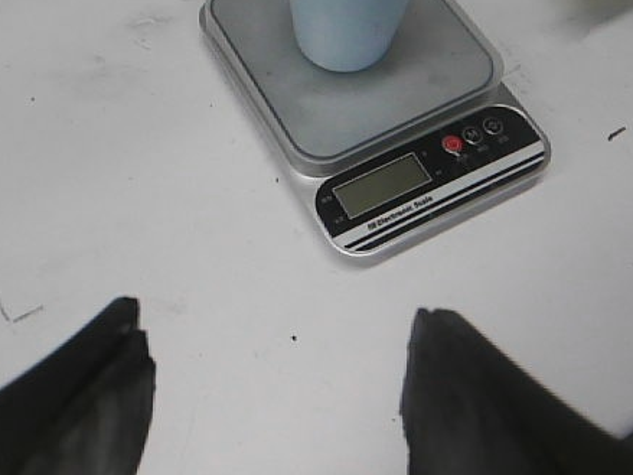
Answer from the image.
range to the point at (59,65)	45 cm.
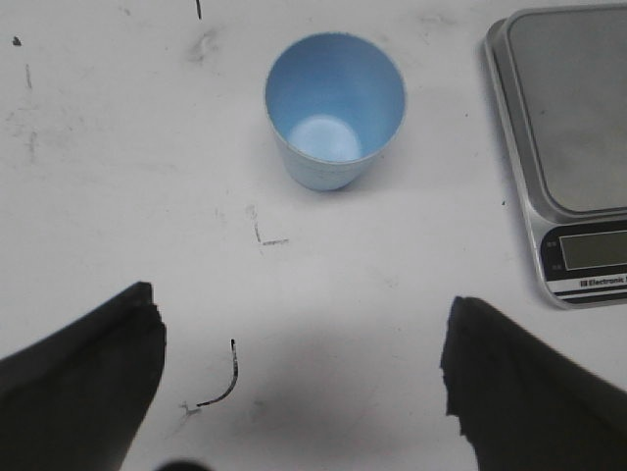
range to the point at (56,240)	30 cm.
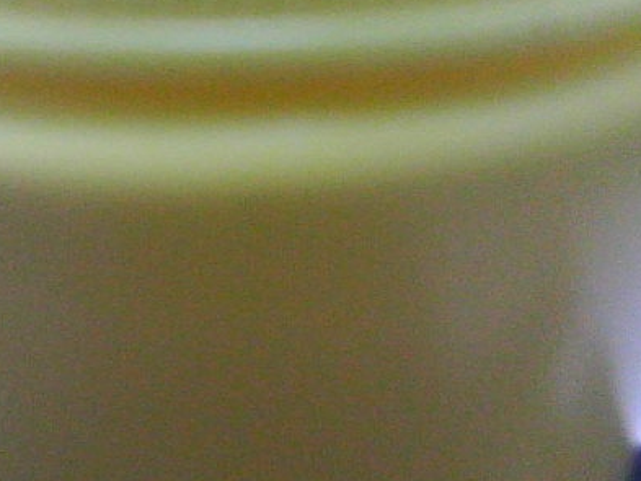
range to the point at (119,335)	9 cm.
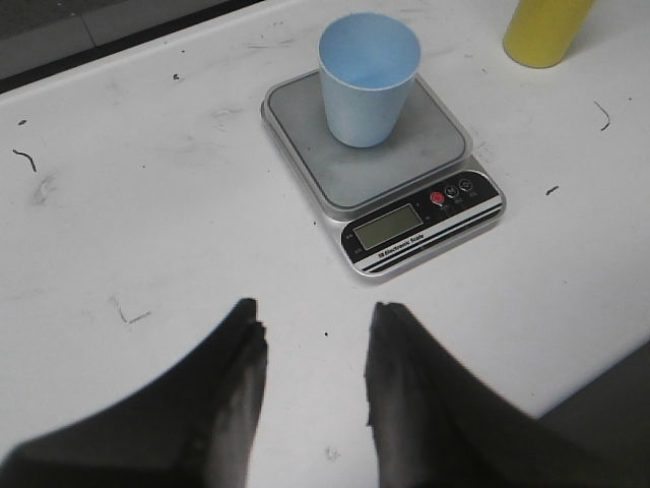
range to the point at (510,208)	44 cm.
